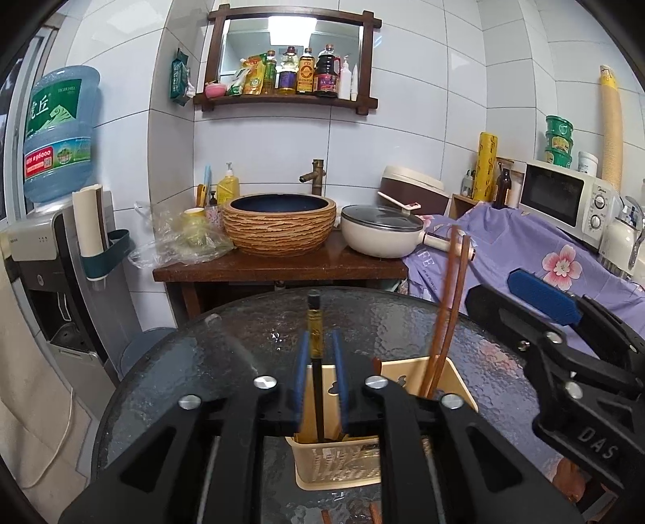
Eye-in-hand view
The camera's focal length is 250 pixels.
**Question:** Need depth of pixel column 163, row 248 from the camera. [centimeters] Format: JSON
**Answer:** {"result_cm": 63.7}

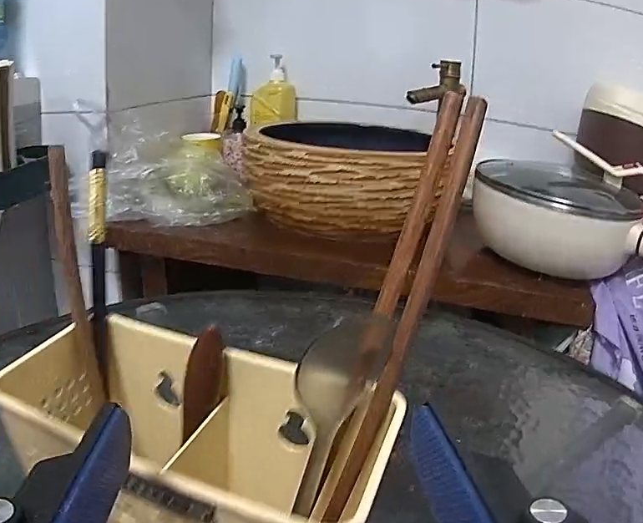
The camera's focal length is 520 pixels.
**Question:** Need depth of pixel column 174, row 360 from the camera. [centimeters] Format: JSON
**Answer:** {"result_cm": 20.9}

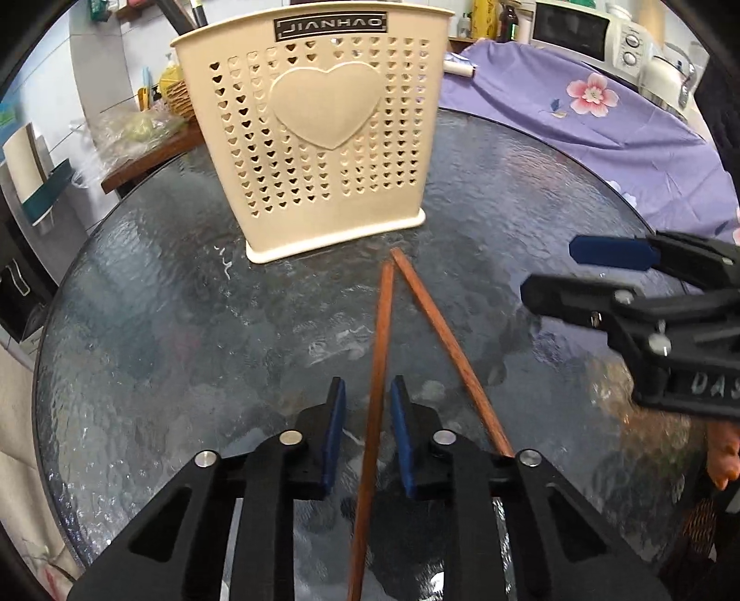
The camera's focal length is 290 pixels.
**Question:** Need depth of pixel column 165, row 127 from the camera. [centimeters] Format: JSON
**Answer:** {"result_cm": 45.6}

